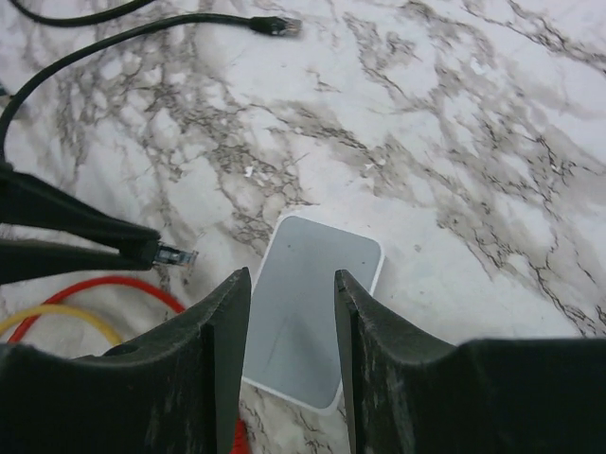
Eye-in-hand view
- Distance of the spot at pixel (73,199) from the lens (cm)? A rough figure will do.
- Maybe 20 centimeters.
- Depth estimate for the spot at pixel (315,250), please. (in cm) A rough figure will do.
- About 22 centimeters from the camera.
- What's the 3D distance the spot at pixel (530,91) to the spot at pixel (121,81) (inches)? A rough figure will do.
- Approximately 13 inches.
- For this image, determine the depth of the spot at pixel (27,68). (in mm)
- Approximately 343 millimeters.
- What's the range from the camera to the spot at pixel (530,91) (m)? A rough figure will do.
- I'd estimate 0.25 meters.
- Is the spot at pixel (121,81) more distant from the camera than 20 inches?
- no
